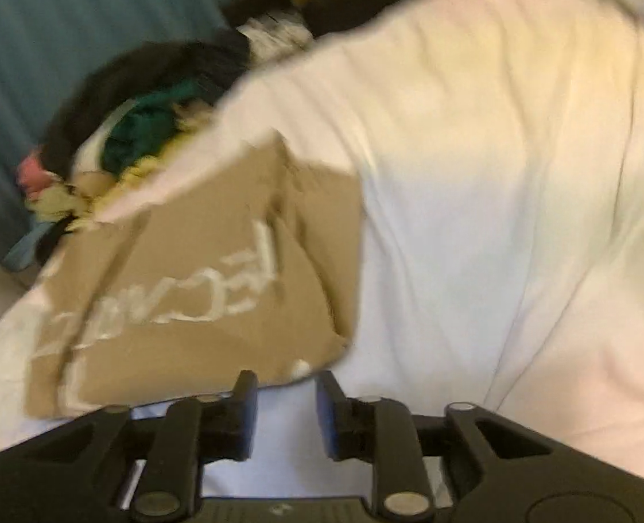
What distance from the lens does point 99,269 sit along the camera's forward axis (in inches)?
12.47

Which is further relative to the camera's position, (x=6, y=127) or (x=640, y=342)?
(x=6, y=127)

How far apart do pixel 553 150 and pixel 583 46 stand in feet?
0.57

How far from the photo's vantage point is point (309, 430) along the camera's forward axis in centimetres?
20.4

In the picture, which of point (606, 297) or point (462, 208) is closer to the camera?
point (606, 297)

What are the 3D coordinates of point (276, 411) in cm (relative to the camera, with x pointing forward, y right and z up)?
(21.9, -2.4, -8.1)

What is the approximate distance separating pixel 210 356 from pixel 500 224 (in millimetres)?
186

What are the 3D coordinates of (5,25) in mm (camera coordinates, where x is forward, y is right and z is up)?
(888, -948, 756)

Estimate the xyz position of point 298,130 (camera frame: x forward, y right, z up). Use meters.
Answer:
(0.365, -0.019, 0.116)

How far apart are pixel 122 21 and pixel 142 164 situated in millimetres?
609

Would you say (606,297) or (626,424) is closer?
(626,424)

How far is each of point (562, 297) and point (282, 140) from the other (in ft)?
0.74

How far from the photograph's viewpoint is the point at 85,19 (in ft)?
3.38

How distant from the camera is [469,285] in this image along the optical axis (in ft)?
0.73

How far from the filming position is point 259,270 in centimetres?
24.8

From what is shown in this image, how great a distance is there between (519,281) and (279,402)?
146 mm

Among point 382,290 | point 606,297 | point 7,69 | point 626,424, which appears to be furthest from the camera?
point 7,69

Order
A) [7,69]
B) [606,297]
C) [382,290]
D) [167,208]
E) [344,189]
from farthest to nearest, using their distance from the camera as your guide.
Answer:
[7,69] > [167,208] > [344,189] > [382,290] > [606,297]

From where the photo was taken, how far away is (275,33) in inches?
42.16

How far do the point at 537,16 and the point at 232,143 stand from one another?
1.204ft

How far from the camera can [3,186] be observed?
3.505 ft

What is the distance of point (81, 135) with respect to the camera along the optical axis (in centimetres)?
87.0

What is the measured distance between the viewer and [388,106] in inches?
13.57
